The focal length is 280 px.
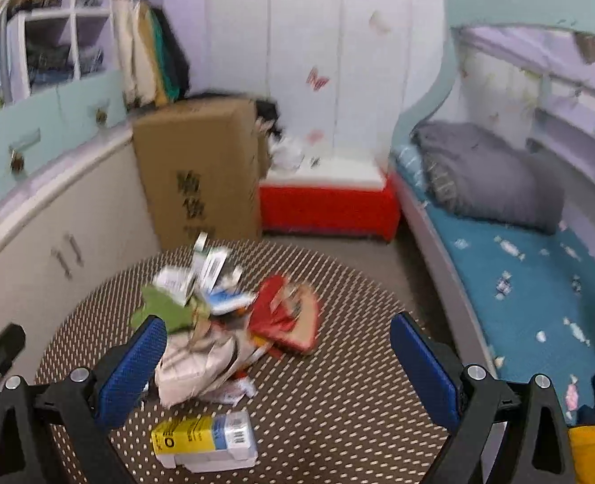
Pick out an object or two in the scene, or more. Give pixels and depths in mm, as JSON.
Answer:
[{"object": "carton", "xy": [205, 441], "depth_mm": 191}]

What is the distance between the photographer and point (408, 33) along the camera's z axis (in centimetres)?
115.3

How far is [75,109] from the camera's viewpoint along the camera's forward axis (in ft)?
2.08

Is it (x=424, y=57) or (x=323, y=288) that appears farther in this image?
(x=424, y=57)

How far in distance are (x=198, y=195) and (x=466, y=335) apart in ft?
3.69

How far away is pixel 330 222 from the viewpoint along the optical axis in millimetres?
1552

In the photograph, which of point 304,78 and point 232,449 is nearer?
point 232,449

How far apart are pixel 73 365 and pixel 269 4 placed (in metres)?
1.72

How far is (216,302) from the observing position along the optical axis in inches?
10.67

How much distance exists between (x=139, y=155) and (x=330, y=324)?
0.99 meters

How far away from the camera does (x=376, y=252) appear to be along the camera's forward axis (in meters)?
1.59

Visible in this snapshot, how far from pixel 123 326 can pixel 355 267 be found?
4.258 ft

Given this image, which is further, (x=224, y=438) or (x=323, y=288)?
(x=323, y=288)

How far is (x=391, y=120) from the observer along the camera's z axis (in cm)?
150.8

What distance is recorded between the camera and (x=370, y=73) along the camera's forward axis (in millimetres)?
1338

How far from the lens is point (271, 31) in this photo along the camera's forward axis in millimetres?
1201

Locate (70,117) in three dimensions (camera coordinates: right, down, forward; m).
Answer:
(-0.764, -0.425, 0.623)

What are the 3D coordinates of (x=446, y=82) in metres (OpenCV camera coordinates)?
(0.939, -0.963, 1.300)
